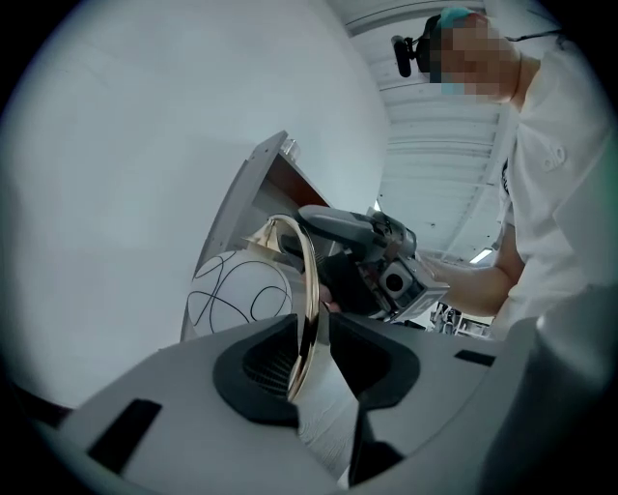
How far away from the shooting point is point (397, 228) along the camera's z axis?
18.0cm

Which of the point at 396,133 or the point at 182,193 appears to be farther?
the point at 396,133

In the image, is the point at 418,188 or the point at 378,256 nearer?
the point at 378,256

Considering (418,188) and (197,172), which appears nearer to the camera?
(197,172)

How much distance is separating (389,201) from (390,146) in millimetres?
1370

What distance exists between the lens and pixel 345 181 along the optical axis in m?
0.73

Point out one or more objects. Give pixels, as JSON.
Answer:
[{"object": "globe", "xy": [239, 291]}]

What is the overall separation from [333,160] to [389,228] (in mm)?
584

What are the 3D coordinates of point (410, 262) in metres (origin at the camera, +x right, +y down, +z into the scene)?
(0.120, 0.019, 0.155)

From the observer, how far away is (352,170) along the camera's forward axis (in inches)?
30.75

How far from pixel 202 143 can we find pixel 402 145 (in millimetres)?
2344

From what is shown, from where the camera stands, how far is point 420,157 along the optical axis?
1611mm

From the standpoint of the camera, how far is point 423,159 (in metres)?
1.61

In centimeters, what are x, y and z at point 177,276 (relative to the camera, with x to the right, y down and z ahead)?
(-31.1, 6.8, 26.5)

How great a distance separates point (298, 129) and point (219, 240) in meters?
0.46

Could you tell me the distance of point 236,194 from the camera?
0.29m

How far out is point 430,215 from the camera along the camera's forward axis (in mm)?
2608

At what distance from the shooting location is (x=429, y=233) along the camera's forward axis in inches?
125.20
